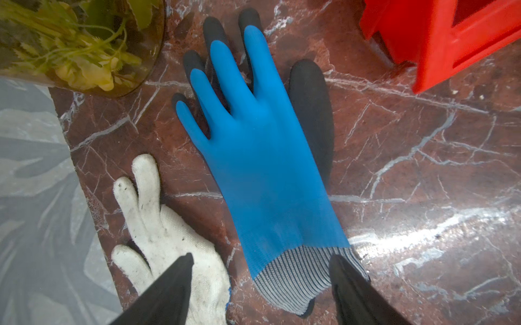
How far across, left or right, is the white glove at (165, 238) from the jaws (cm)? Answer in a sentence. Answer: The sideways correction needed to align the end effector with the white glove at (165, 238) is 9.4cm to the left.
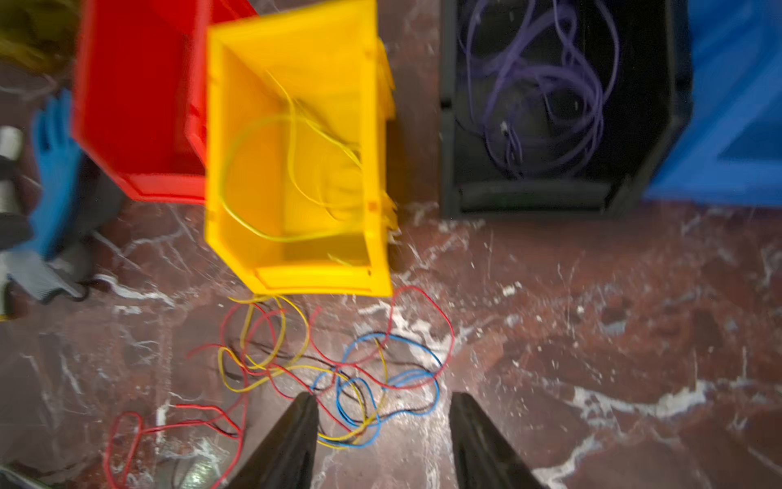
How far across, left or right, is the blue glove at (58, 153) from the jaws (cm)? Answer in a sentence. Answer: The sideways correction needed to align the end effector with the blue glove at (58, 153) is 35.0cm to the left.
